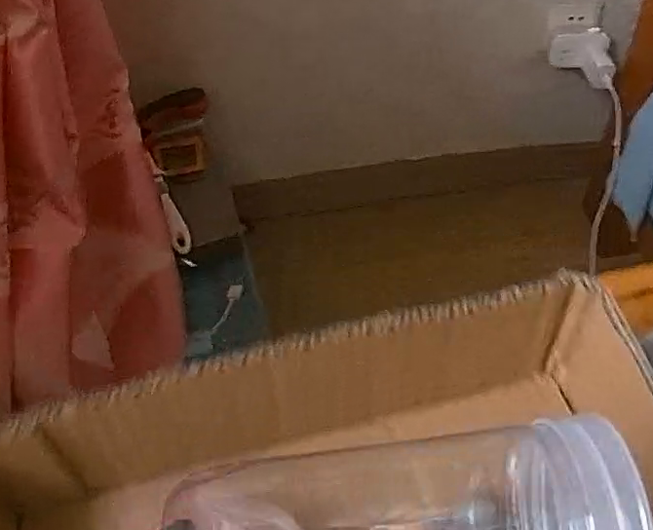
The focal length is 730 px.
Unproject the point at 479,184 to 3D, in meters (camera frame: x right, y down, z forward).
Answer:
(0.246, -0.134, 1.170)

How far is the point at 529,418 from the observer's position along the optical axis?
0.953 ft

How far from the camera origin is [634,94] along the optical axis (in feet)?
2.996

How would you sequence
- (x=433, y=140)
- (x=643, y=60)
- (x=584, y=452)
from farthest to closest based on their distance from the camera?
(x=433, y=140), (x=643, y=60), (x=584, y=452)

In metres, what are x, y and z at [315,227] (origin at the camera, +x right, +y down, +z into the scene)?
(-0.018, -0.058, 1.130)

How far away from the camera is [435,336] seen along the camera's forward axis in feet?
0.865

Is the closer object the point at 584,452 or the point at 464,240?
the point at 584,452

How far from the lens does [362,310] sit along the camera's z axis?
1.032 metres

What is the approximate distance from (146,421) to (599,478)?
0.172 metres

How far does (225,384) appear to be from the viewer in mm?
249

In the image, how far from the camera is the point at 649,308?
339 millimetres

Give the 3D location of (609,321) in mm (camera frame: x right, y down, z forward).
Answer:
(102, 19, 249)

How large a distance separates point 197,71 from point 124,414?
0.754 m

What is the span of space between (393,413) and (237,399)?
0.071 m

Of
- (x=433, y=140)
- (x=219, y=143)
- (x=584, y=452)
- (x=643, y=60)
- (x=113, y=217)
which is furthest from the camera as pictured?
(x=433, y=140)

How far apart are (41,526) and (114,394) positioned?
0.076 metres

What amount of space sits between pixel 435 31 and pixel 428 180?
26.8 centimetres

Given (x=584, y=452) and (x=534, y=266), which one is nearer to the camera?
(x=584, y=452)

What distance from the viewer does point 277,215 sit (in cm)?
113.7

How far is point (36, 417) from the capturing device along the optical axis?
234 mm

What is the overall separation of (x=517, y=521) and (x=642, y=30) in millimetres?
916

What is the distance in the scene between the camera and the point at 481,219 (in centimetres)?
113.8

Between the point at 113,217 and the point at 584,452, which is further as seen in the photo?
the point at 113,217
